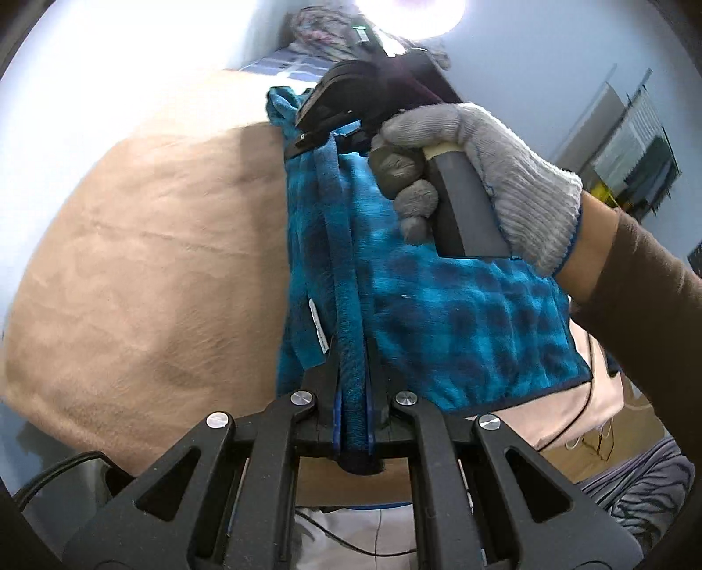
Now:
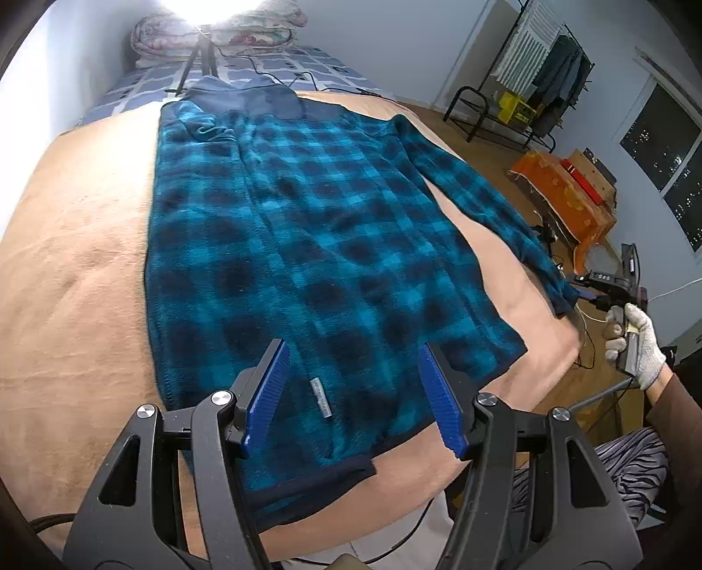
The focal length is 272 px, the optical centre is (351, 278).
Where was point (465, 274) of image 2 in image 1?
[561, 306]
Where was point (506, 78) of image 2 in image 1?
[602, 170]
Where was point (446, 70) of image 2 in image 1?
[552, 148]
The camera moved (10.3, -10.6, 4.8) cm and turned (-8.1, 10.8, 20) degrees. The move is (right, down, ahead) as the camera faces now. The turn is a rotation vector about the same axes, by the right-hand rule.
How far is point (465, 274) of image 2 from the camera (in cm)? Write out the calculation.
In image 1: (561, 306)
Lens distortion: too large to triangulate
Depth ≈ 33.6 cm
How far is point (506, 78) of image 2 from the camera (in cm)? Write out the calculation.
In image 1: (602, 170)
Lens distortion: too large to triangulate
Depth ≈ 141.7 cm
